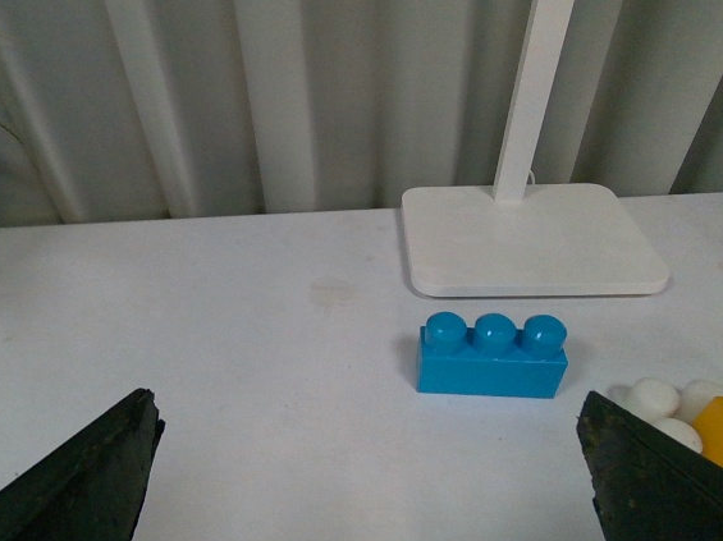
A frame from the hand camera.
[request] wrist camera vertical offset from the tool axis to the yellow block seen at (710, 429)
[reply] down by 145mm
[request] Which way, and how far, should the hand shift sideways to be centered on the yellow block seen at (710, 429)?
[reply] right by 229mm
[request] How far must you still advance to be level with the yellow block seen at (710, 429)?
[reply] approximately 150mm
